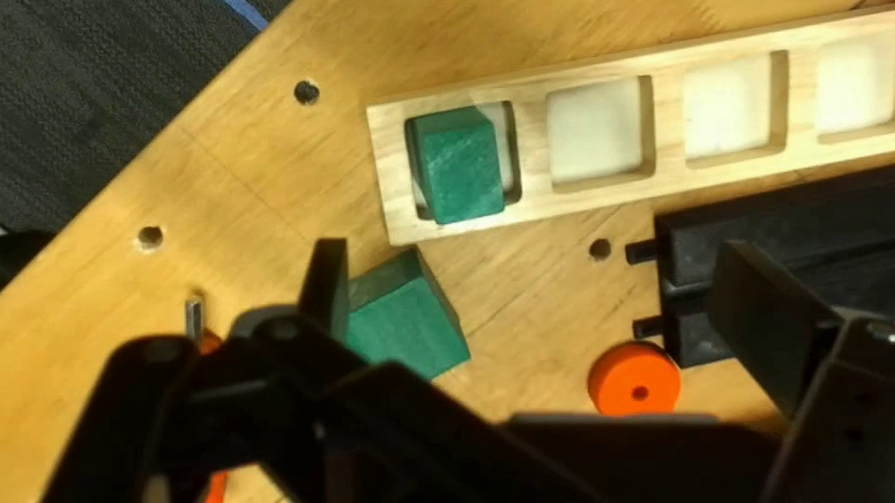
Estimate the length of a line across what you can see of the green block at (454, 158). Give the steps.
True span ≈ 3.7 cm
Edges: (446, 112), (466, 219)
Span in the image = √((466 − 446)² + (219 − 112)²) = 109 px
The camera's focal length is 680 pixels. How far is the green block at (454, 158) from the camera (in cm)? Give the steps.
Distance = focal length × true span ÷ span in the image = 680 × 3.7 ÷ 109 = 23.1 cm
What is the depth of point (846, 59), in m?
0.257
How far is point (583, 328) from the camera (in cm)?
28.3
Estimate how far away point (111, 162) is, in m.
1.133
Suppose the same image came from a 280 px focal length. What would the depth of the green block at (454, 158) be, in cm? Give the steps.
Distance = focal length × true span ÷ span in the image = 280 × 3.7 ÷ 109 = 9.5 cm
